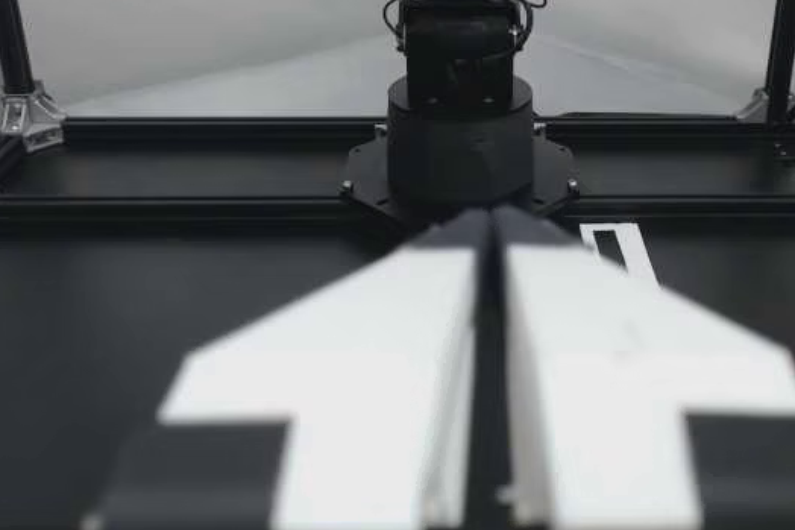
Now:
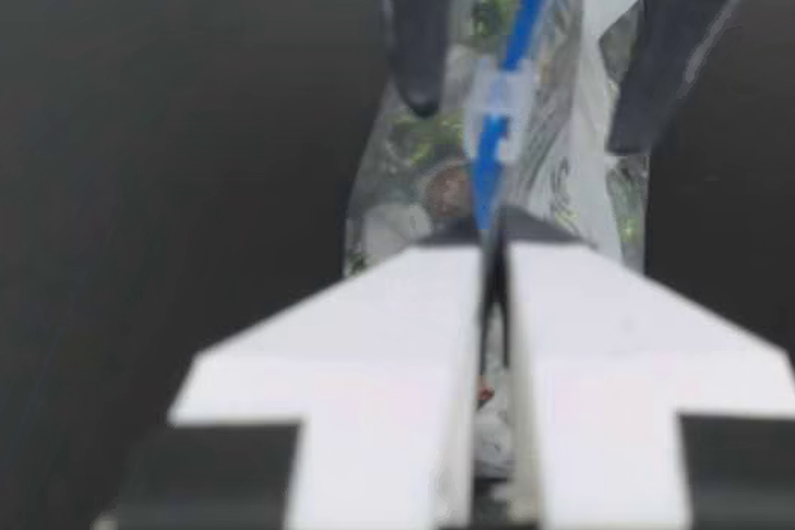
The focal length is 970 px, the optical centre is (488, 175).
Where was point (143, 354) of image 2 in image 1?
out of view
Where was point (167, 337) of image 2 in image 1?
out of view
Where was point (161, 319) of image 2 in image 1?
out of view
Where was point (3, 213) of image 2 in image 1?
out of view
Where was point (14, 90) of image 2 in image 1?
out of view
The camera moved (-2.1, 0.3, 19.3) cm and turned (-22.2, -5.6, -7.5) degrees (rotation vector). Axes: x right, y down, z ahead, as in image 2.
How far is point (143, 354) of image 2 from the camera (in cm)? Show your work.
Match in image 1: out of view, so can't triangulate
Estimated depth ≈ 25.7 cm
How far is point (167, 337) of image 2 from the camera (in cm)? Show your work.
Match in image 1: out of view, so can't triangulate
Estimated depth ≈ 26.1 cm
